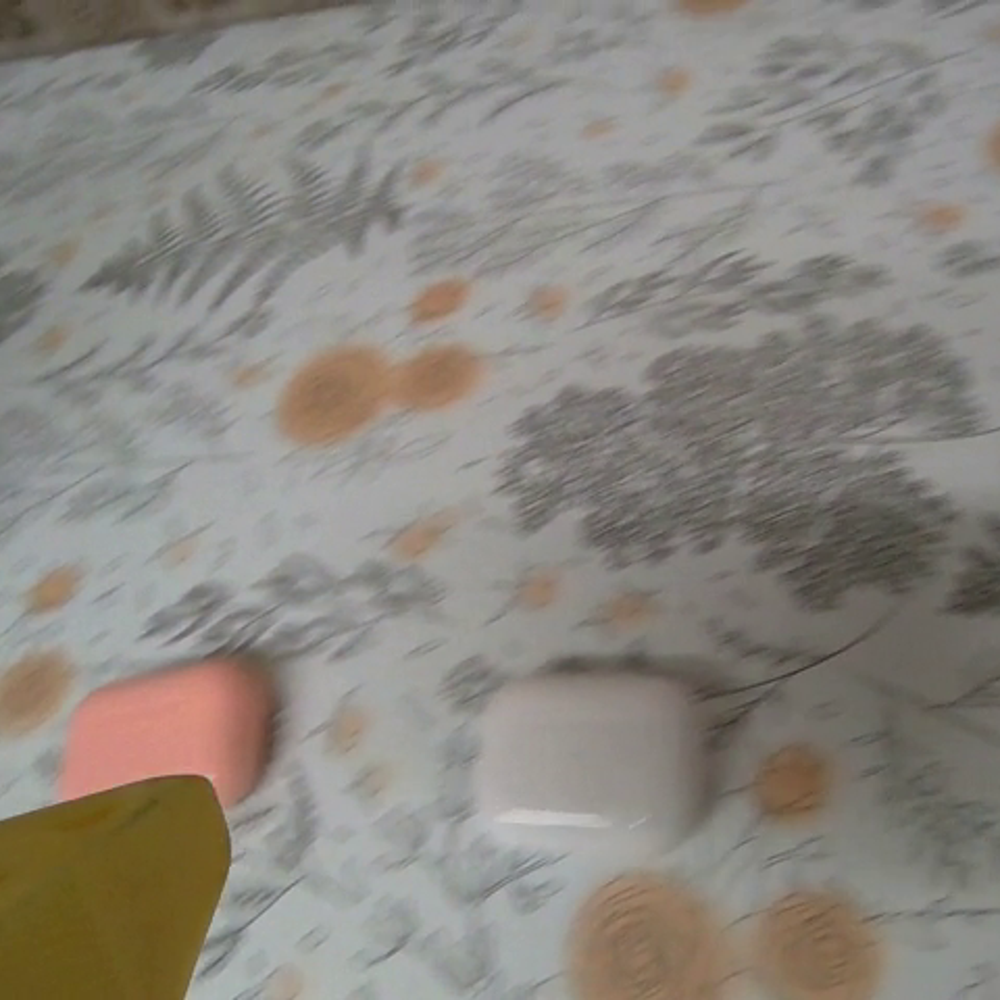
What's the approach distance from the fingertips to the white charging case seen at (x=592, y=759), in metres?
~0.087 metres

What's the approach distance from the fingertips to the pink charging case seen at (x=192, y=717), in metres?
~0.114 metres

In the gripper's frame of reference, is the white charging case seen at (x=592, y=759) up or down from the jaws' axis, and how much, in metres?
0.073 metres down

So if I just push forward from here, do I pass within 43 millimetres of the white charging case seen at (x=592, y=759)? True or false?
False

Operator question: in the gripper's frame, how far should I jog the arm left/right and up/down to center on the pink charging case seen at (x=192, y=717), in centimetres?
12.2 centimetres to the left and 8.2 centimetres down

